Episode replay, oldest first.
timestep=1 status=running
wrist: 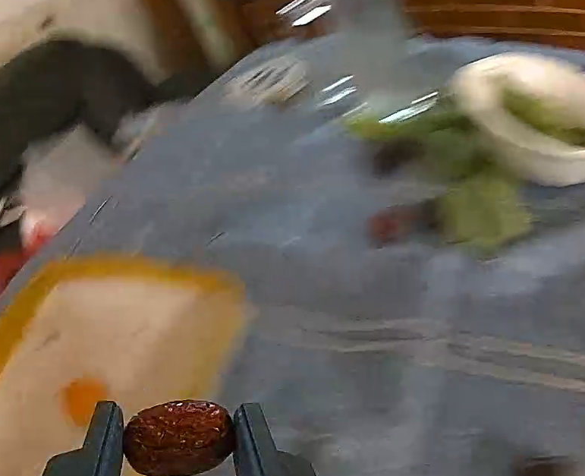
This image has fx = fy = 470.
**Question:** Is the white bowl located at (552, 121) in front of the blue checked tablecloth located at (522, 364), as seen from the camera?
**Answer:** No.

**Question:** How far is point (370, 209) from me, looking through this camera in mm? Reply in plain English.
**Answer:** About 373 mm from the camera.

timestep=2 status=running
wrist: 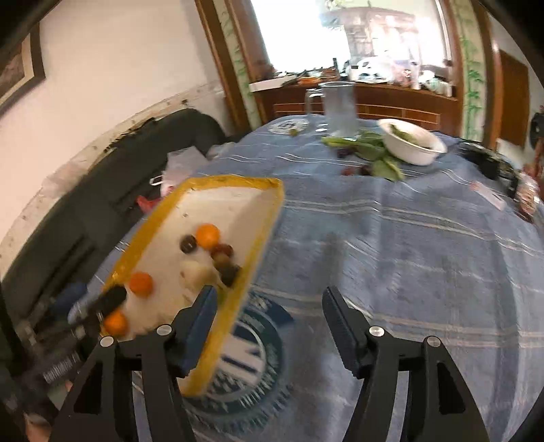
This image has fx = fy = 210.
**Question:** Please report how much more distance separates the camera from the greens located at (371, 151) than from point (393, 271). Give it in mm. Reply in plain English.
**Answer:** I'd say 165 mm.

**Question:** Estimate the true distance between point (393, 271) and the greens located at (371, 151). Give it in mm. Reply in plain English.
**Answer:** roughly 274 mm

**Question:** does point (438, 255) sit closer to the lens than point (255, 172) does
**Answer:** Yes.

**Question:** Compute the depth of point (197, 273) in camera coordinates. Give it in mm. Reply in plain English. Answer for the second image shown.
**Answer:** Estimated at 212 mm.

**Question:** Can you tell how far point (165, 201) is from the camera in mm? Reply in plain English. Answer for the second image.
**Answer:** About 315 mm from the camera.

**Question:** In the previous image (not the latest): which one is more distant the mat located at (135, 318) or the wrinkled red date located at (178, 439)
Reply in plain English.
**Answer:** the mat

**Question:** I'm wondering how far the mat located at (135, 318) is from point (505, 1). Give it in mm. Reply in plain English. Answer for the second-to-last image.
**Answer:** I'd say 976 mm.

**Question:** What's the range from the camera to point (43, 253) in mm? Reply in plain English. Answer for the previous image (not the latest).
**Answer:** It's 453 mm away.

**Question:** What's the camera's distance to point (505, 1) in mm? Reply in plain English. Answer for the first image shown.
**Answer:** It's roughly 844 mm from the lens.

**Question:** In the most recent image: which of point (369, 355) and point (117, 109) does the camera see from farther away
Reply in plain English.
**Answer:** Point (117, 109), it's more distant.

